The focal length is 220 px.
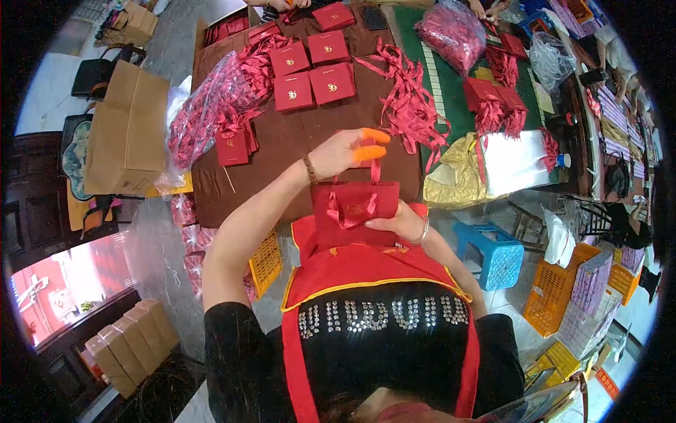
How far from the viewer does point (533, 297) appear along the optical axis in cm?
126.6

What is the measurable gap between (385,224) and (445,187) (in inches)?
21.76

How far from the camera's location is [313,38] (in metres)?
0.668

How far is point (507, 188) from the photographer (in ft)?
2.439

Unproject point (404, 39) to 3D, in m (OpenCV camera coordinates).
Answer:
(0.282, -0.742, 0.667)

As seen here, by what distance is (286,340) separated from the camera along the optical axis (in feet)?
0.618

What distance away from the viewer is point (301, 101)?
2.392ft

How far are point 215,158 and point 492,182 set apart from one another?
1.208 metres

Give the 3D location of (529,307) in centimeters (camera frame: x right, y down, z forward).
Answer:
(187.0, 90.8, 133.8)

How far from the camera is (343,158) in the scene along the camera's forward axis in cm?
29.3

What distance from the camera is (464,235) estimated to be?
1.184 metres

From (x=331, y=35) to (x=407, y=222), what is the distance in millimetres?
811

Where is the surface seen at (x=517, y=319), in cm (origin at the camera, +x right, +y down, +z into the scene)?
(181.2, 106.1, 141.5)

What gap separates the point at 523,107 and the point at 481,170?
0.386 metres

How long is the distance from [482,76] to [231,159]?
45.74 inches

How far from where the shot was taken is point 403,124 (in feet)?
2.440

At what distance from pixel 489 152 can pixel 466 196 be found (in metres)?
0.222

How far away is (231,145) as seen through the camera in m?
0.760
